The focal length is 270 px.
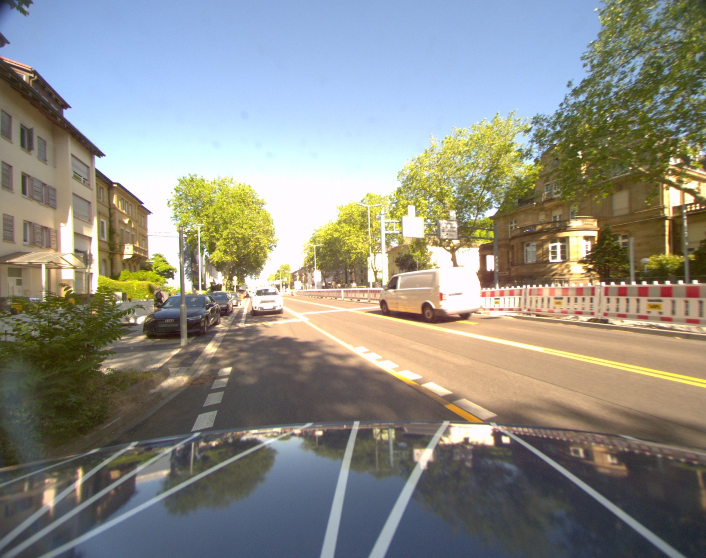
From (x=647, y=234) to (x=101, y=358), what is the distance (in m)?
35.0

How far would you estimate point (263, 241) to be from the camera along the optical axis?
141 feet

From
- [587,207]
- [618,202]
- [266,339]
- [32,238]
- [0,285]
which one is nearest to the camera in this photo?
[266,339]

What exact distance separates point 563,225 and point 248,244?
4220 centimetres

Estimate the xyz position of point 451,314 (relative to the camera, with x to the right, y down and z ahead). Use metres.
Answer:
(3.16, 1.13, 8.38)

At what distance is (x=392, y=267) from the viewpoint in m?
64.6

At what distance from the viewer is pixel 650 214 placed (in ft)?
74.2

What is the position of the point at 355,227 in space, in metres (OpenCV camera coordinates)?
(0.52, -8.69, 46.13)

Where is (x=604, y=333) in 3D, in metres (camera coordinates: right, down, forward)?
(6.61, 1.45, 6.81)

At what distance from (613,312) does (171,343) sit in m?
21.3

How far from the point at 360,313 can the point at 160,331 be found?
901cm

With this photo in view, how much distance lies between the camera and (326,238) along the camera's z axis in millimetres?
62706

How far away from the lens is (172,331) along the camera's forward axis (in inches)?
336

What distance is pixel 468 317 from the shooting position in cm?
777

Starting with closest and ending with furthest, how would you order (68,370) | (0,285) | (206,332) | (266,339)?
(68,370)
(266,339)
(206,332)
(0,285)

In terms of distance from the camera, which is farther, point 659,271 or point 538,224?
point 538,224

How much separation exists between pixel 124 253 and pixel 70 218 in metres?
8.90

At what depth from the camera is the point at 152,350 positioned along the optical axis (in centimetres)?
780

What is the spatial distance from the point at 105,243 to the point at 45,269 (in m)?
8.83

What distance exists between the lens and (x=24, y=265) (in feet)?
46.9

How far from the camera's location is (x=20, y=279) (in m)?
16.0

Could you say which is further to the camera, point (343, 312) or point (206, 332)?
point (343, 312)

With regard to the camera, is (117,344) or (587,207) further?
(587,207)
